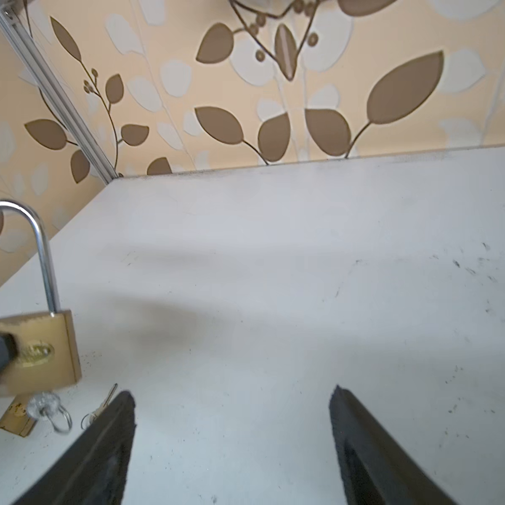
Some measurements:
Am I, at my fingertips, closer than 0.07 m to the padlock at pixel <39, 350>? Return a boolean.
False
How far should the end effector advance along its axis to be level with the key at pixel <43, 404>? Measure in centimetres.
Approx. 6.1 cm.
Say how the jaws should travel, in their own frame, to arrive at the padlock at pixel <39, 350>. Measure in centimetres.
Left: 11.9 cm, down: 4.6 cm, forward: 6.9 cm.
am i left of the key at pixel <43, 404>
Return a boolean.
False
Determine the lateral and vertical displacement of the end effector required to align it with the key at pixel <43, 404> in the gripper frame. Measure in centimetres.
Left: 12.3 cm, down: 8.3 cm.
